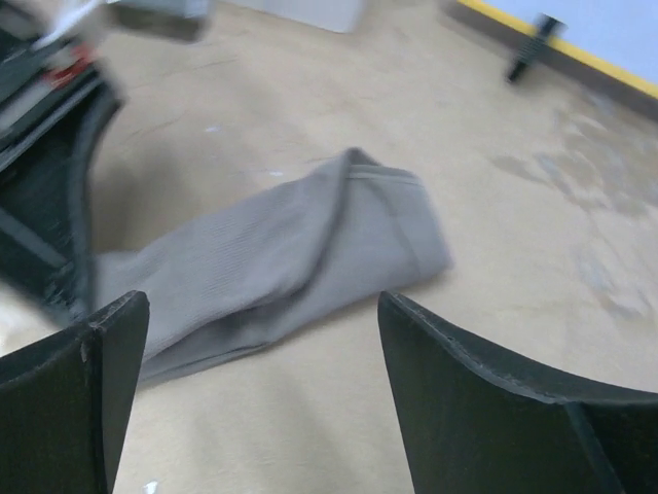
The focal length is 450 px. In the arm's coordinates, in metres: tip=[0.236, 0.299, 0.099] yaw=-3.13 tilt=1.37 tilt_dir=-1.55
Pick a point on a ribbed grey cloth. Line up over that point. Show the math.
Ribbed grey cloth: pixel (333, 239)
Going straight down, the gripper lands at: (271, 364)
Error right in the picture: about 0.035 m
Error up in the picture: about 0.064 m
Picture right, in the arm's axes = (cos(yaw), sin(yaw)) = (cos(-3.13), sin(-3.13)) = (-1.000, -0.012)
Picture up, in the arm's axes = (-sin(yaw), cos(yaw)) = (0.012, -1.000)
Move = error right * picture right + error up * picture up = 0.035 * (-1.000, -0.012) + 0.064 * (0.012, -1.000) = (-0.034, -0.064) m
Goal = tip + move = (0.236, 0.299) + (-0.034, -0.064) = (0.202, 0.235) m
Distance to move = sqrt((-0.034)^2 + (-0.064)^2) = 0.072 m
Already lined up (within 0.02 m)? 0.072 >= 0.02, so no
